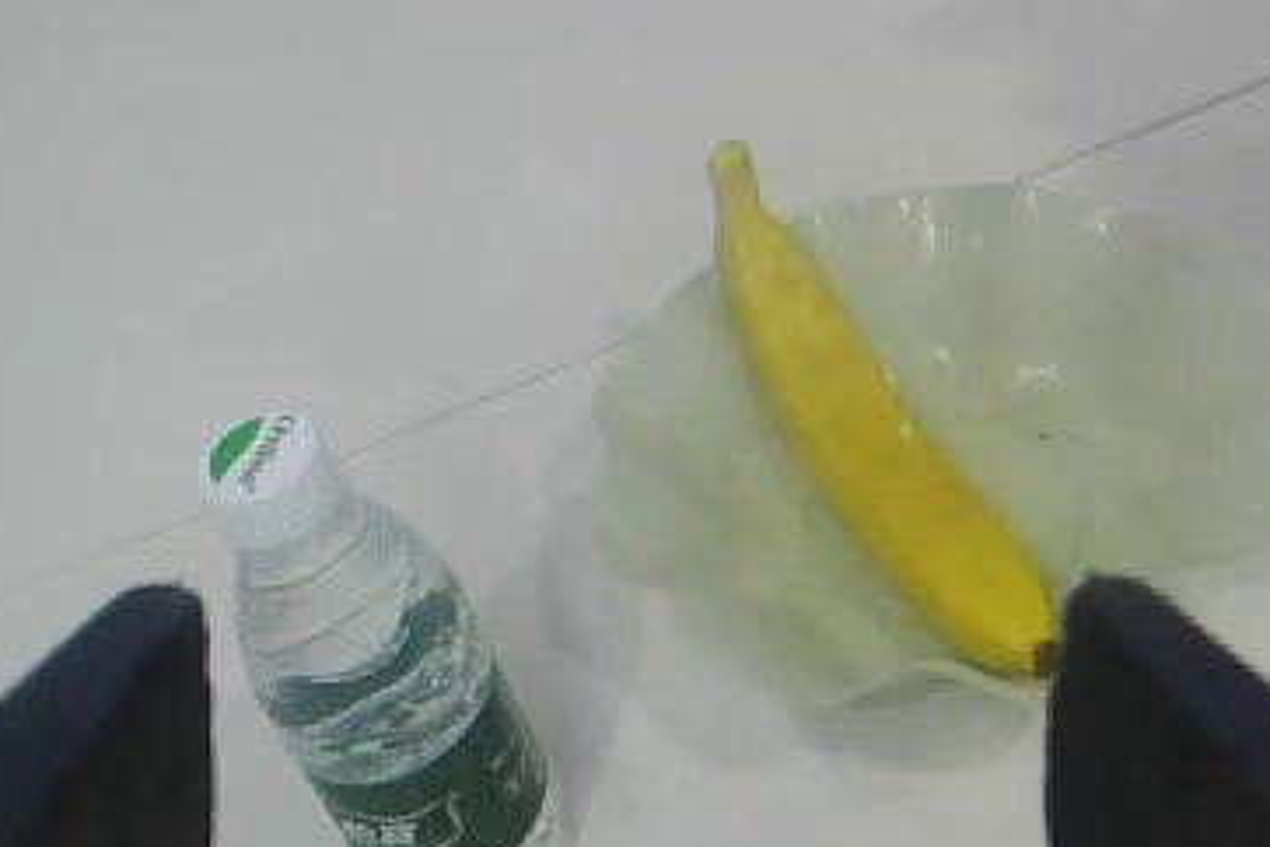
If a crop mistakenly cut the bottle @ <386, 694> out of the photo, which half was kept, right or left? Right
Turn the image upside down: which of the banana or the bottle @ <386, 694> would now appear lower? The banana
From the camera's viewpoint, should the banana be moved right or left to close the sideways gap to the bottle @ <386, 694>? Left
